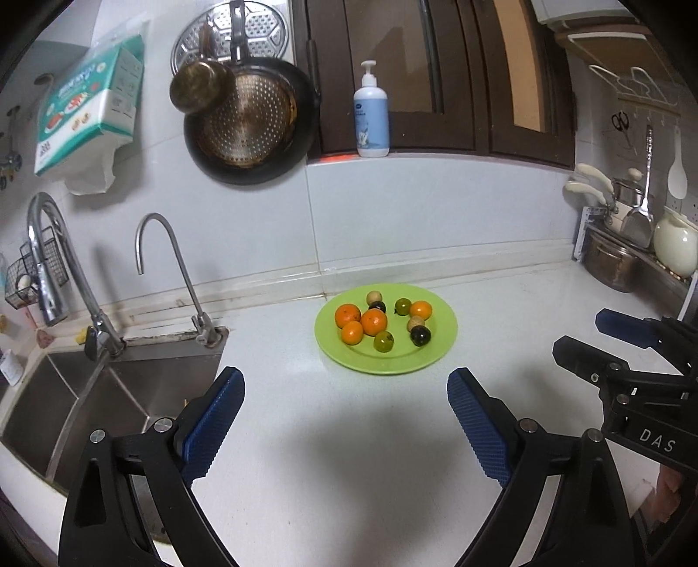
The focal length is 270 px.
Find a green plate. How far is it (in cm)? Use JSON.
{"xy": [431, 349], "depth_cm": 34.5}
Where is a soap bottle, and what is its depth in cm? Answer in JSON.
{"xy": [371, 117], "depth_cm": 37.3}
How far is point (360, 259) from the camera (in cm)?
50.3
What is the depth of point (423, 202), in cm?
45.8
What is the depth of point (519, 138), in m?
0.457
